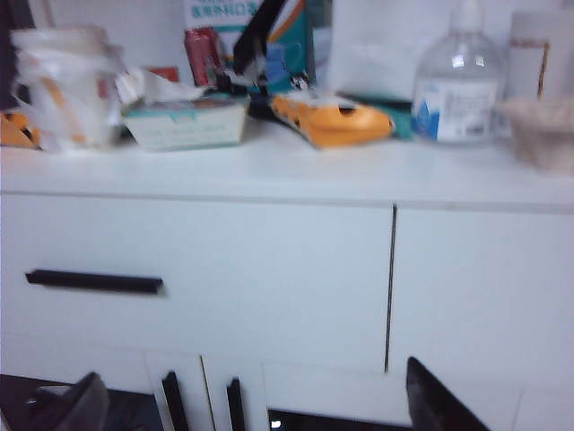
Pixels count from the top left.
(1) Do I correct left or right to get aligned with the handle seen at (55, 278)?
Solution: left
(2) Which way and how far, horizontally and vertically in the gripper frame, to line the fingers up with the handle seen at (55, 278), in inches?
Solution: left: 9.2 and down: 7.4
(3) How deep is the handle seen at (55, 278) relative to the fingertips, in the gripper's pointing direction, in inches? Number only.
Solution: 9.8
